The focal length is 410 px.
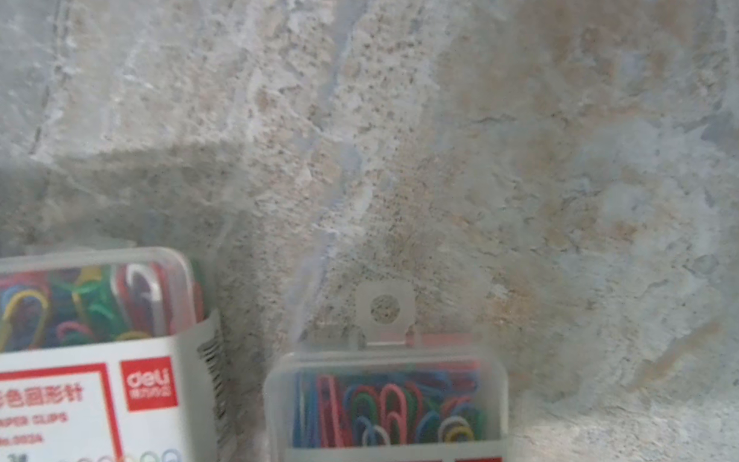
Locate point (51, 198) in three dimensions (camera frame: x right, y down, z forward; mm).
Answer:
(-79, -7, 107)

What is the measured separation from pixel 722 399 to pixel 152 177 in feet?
0.530

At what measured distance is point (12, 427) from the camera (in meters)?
0.083

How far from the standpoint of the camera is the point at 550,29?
10.3 centimetres

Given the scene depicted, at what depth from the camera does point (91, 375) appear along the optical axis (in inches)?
3.22

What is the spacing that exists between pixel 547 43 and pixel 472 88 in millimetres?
21

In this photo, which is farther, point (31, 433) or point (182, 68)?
point (182, 68)

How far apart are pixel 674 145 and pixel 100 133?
14.4cm

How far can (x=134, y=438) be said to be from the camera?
0.082 metres

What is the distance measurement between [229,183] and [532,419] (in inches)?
3.90

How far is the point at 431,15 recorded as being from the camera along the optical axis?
10.4 cm

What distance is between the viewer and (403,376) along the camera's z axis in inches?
3.32

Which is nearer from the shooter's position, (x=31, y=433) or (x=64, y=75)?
(x=31, y=433)

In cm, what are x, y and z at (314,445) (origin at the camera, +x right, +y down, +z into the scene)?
(-1.1, 4.2, 8.2)

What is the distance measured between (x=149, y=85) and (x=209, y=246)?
0.039 meters

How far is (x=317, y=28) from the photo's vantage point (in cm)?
10.5

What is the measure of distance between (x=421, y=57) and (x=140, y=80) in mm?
69

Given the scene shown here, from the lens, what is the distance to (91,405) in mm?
82

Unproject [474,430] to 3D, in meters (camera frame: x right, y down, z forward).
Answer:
(0.023, 0.040, 0.082)

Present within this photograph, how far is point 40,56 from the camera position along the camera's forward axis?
107 millimetres

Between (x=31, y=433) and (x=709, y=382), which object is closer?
(x=31, y=433)
